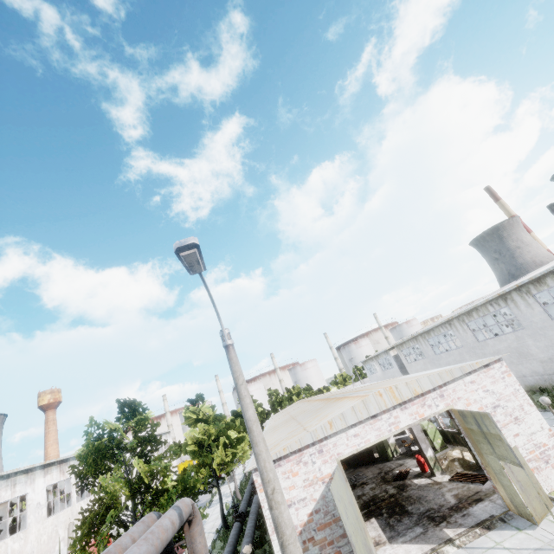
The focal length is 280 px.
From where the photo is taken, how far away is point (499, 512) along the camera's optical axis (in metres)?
10.9

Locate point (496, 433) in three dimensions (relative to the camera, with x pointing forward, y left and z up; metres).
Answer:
(9.82, -7.78, -5.54)

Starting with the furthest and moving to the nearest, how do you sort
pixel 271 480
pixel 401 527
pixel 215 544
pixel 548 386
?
1. pixel 548 386
2. pixel 215 544
3. pixel 401 527
4. pixel 271 480

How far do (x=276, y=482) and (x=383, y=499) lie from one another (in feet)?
47.8

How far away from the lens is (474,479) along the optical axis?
45.2 ft

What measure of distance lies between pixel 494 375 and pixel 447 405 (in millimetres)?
2812

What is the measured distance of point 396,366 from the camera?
4562cm

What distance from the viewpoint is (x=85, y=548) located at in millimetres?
8914

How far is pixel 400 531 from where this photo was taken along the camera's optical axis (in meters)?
12.4

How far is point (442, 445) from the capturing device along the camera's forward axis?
1916 centimetres

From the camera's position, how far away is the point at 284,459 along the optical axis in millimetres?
11523

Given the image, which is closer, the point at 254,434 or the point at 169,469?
the point at 254,434

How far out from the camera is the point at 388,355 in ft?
155

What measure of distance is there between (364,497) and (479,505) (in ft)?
23.3

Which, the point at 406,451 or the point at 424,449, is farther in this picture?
the point at 406,451

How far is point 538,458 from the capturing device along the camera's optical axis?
1155 centimetres

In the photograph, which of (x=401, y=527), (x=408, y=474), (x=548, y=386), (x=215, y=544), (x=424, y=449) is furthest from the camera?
(x=548, y=386)

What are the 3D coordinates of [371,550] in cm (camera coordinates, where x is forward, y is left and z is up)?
(985, -337, -974)

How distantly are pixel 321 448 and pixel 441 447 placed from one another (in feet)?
42.2

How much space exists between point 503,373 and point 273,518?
13.0m

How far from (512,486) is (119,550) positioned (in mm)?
12877

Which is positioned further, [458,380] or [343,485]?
[458,380]

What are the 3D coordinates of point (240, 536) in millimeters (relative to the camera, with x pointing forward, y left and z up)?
(18266, 2426, -17095)
